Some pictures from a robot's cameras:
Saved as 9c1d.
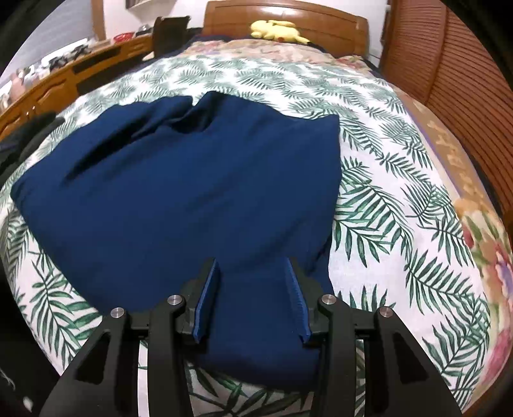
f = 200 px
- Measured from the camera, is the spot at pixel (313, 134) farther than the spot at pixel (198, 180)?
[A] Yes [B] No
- [A]
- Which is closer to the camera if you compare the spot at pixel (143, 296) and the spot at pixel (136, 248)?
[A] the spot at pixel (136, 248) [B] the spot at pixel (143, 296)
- [B]
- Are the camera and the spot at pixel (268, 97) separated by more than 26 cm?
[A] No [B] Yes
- [B]
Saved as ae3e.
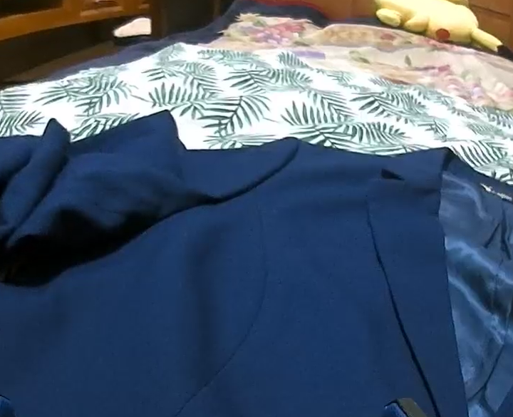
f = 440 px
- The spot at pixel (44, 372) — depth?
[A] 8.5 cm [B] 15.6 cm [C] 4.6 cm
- [B]
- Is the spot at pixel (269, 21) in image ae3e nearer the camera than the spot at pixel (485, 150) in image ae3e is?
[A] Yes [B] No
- [B]
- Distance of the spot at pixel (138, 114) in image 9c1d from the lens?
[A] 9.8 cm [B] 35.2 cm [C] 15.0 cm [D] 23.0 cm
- [D]
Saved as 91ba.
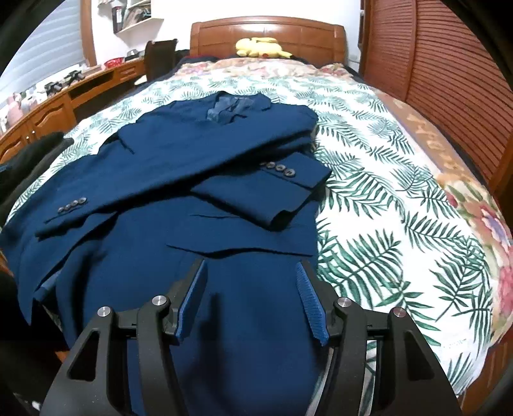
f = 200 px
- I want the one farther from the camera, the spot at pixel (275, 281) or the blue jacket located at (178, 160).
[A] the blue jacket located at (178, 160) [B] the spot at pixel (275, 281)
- [A]
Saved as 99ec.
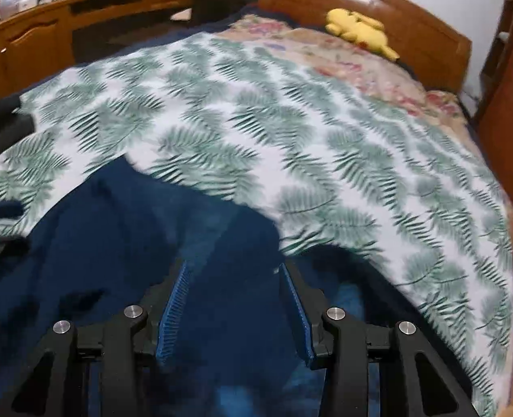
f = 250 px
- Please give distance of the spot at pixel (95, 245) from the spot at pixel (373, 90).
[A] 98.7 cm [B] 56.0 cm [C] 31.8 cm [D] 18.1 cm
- [A]
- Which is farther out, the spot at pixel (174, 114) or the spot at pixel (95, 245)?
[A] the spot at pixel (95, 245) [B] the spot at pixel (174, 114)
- [B]
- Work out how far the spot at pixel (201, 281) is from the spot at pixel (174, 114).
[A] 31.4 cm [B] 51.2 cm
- [A]
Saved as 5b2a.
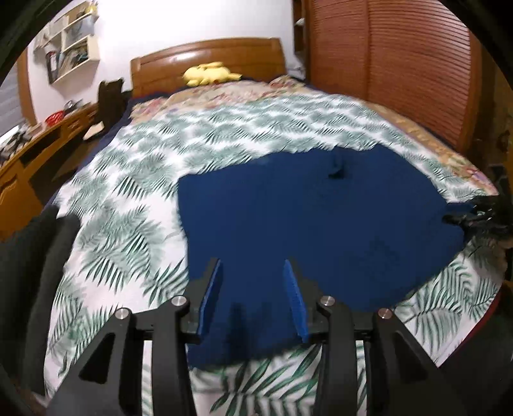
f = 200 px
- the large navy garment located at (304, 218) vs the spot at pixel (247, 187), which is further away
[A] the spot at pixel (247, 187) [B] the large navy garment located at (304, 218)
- [A]
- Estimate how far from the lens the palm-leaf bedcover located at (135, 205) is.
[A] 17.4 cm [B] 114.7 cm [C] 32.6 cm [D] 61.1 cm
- [C]
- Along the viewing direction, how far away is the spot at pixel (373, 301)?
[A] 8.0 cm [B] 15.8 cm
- [B]
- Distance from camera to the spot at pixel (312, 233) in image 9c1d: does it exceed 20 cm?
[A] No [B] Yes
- [A]
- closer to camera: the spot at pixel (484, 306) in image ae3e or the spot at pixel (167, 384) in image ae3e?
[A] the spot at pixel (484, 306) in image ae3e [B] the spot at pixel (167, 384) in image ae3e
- [B]
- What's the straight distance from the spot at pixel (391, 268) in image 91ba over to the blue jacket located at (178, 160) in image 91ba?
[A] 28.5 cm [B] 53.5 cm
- [A]
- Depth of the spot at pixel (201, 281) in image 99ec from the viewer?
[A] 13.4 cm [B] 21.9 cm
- [B]
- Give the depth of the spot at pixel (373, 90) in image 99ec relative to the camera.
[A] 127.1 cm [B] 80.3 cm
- [B]
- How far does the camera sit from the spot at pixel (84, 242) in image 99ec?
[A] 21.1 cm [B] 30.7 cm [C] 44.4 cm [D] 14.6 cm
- [A]
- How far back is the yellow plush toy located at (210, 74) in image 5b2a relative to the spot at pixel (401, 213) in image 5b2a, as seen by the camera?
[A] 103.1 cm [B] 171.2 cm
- [A]
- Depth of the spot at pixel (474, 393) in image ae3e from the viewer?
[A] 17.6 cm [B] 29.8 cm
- [A]
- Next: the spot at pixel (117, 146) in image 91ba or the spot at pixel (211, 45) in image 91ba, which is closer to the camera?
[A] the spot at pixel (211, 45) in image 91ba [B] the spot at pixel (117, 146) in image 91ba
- [B]
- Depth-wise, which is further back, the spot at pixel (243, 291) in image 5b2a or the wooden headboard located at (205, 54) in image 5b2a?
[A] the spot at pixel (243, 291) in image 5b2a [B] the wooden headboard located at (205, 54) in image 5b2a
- [B]
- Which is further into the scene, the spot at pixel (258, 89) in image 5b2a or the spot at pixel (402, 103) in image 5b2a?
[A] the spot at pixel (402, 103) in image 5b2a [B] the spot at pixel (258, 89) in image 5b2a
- [B]
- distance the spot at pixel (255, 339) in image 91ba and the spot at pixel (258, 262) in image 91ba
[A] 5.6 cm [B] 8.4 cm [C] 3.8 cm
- [A]
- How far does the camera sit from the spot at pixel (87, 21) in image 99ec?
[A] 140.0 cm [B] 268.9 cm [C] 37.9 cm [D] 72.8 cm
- [D]
